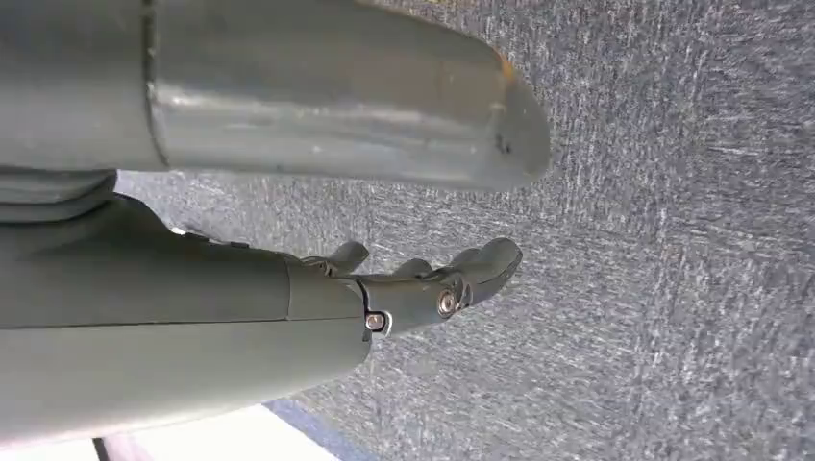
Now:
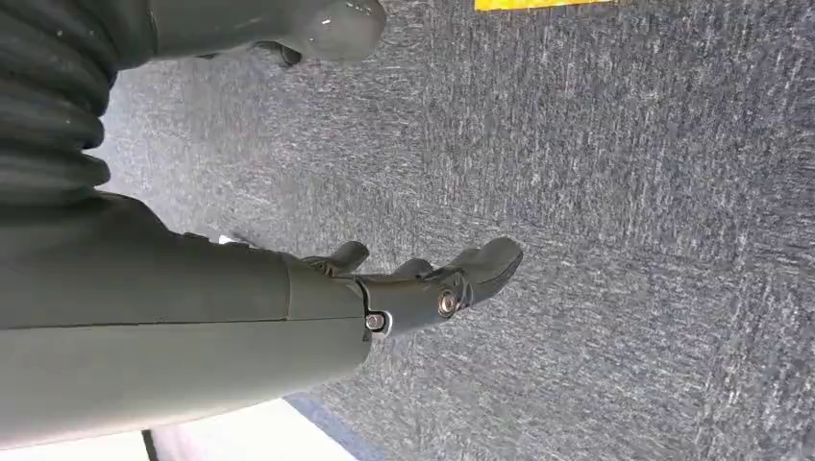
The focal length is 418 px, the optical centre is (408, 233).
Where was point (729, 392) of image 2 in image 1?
[655, 353]
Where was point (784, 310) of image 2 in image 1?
[697, 277]
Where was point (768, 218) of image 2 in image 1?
[683, 194]
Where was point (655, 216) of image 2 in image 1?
[589, 195]
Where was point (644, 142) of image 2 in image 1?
[578, 126]
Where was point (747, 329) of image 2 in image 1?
[668, 296]
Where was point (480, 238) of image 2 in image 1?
[432, 221]
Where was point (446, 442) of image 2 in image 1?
[406, 421]
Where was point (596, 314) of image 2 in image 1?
[540, 289]
